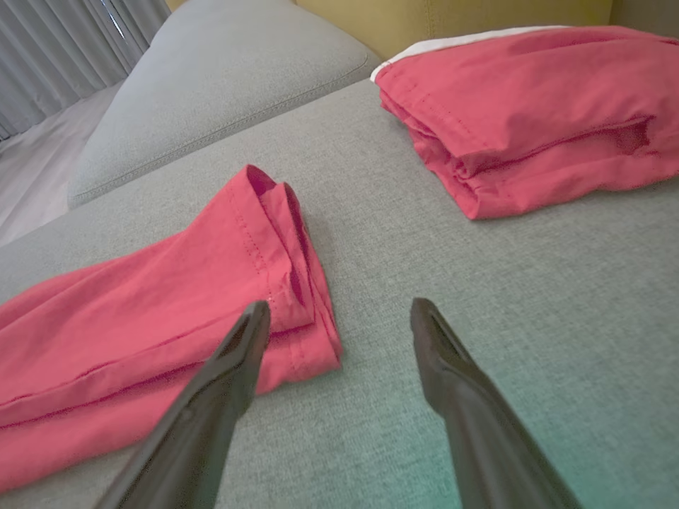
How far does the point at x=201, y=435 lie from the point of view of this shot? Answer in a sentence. In camera coordinates, the point at x=201, y=435 has a depth of 63 mm.
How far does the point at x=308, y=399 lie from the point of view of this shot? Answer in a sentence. In camera coordinates, the point at x=308, y=399 has a depth of 135 mm.
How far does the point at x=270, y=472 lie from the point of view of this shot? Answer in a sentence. In camera coordinates, the point at x=270, y=472 has a depth of 121 mm.
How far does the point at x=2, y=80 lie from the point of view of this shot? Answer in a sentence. In camera coordinates, the point at x=2, y=80 has a depth of 2814 mm.
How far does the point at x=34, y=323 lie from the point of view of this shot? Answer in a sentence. In camera coordinates, the point at x=34, y=323 has a depth of 179 mm.
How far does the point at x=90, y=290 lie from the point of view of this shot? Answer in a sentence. In camera coordinates, the point at x=90, y=290 has a depth of 189 mm.
